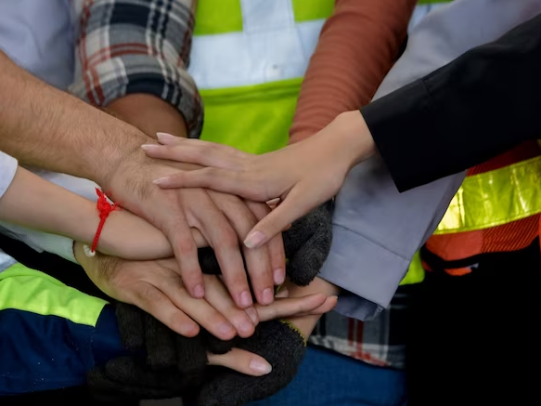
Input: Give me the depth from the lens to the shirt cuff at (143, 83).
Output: 118.4 cm
